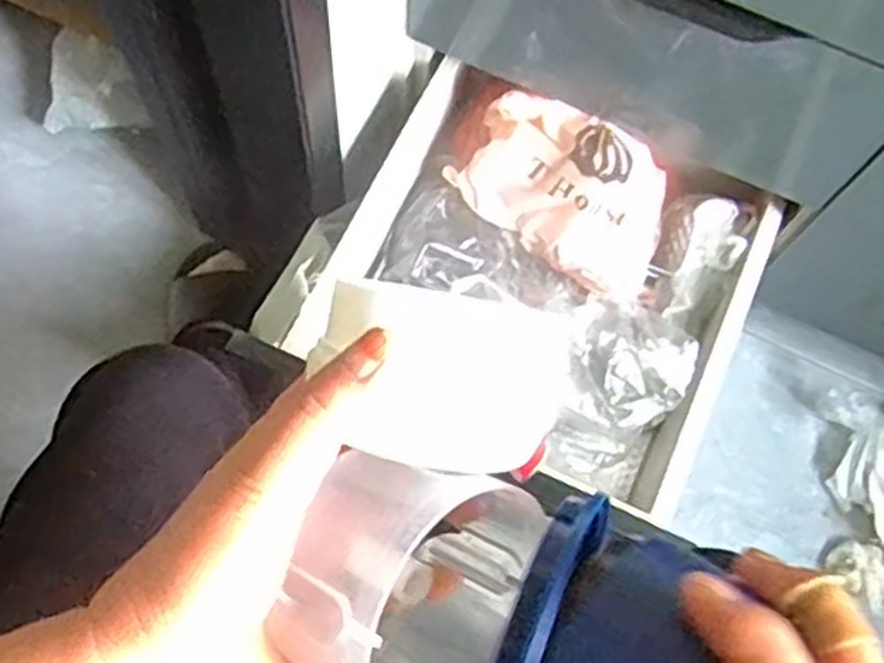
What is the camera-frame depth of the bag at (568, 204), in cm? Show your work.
Edges: (463, 120), (658, 244)
Actual size across the view ≈ 23.8 cm
Size in the image = √((658 − 463)² + (244 − 120)²) = 231 px
Focal length ≈ 880 px
Distance = focal length × actual size / size in the image = 880 × 23.8 / 231 = 90.7 cm
